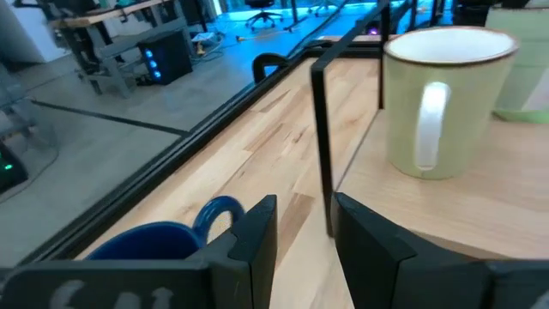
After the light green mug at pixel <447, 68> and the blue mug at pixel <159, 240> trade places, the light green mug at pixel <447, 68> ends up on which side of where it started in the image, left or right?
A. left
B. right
A
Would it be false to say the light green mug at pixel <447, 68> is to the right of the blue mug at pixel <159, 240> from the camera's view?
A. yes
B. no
B
